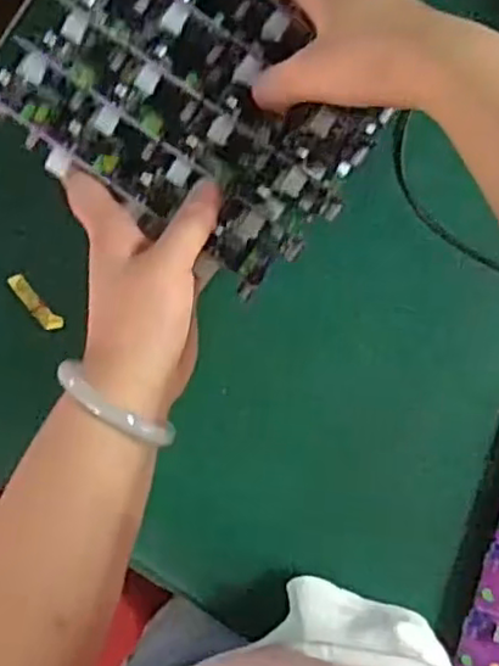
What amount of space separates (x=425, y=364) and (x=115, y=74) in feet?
0.952

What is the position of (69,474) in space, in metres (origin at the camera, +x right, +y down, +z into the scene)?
(-0.085, 0.067, 0.377)

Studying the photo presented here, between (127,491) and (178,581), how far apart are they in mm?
222

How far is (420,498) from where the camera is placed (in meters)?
0.571

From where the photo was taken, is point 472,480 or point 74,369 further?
point 472,480

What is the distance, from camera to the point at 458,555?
1.827 feet

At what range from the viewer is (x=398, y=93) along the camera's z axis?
1.200ft

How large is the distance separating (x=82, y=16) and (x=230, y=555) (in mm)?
381

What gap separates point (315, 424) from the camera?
0.591 m

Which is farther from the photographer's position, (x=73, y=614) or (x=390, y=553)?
(x=390, y=553)

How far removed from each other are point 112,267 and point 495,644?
0.364m

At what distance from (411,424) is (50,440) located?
0.288 meters

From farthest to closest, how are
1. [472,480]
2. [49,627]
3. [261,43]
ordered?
[472,480], [261,43], [49,627]

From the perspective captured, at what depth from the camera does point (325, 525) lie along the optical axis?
1.929ft

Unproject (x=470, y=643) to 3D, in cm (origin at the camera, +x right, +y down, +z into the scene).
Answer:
(14.7, 20.7, 54.5)

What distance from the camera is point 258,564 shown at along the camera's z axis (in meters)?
0.590

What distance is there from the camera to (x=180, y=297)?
387mm

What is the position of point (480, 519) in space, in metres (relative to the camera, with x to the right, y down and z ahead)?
(0.156, 0.126, 0.551)

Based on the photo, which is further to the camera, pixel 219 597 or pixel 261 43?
pixel 219 597

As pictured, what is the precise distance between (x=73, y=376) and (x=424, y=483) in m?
0.293

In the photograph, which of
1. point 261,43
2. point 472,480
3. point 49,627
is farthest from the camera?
point 472,480

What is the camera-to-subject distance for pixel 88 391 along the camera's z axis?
381mm

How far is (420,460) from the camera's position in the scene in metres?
0.573
